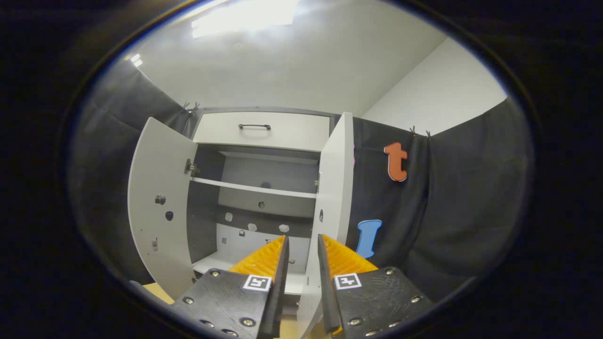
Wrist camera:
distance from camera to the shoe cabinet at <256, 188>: 17.3 in
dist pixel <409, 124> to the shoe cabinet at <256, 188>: 67.7 in
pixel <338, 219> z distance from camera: 7.4 in
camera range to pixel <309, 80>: 68.9 in
